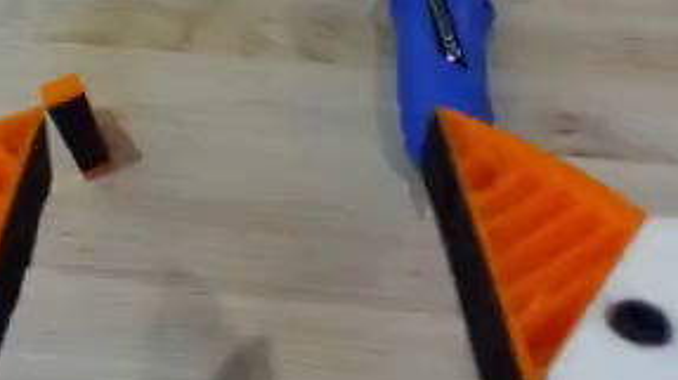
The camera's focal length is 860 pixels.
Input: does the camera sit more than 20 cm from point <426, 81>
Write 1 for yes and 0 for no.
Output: 1
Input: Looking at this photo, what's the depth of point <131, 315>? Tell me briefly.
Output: In camera coordinates, point <131, 315> has a depth of 43.9 cm.
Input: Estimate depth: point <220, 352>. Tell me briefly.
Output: The range from the camera to point <220, 352> is 43.6 cm.
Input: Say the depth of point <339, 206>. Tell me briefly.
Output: The depth of point <339, 206> is 46.7 cm.
